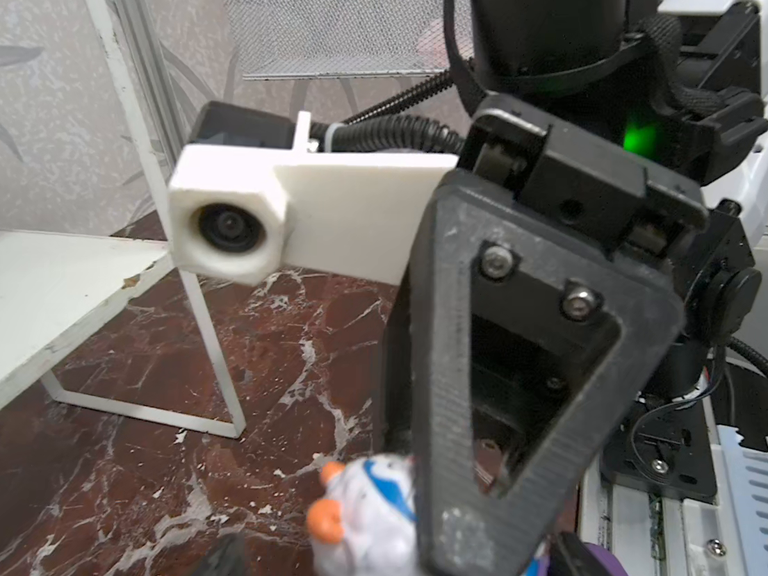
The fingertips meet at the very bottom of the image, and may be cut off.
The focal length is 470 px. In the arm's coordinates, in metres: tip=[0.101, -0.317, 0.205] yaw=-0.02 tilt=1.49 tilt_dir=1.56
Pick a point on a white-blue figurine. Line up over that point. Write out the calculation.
White-blue figurine: pixel (368, 549)
Where the gripper would land: (394, 563)
Offset right in the image ≈ -0.004 m
Offset up in the image ≈ -0.006 m (measured parallel to the ground, though from here the point appears above the landing spot)
Image right, in the arm's axes = (cos(yaw), sin(yaw)) = (cos(-0.02), sin(-0.02)) = (1.000, -0.020)
Image up, in the arm's axes = (-sin(yaw), cos(yaw)) = (0.020, 1.000)
Move = offset right * image right + offset up * image up = -0.004 * (1.000, -0.020) + (-0.006) * (0.020, 1.000) = (-0.004, -0.006) m
New position = tip + move = (0.101, -0.317) + (-0.004, -0.006) = (0.097, -0.323) m
Distance to move = sqrt((-0.004)^2 + (-0.006)^2) = 0.007 m
Already lined up (within 0.02 m)? 0.007 < 0.02, so yes
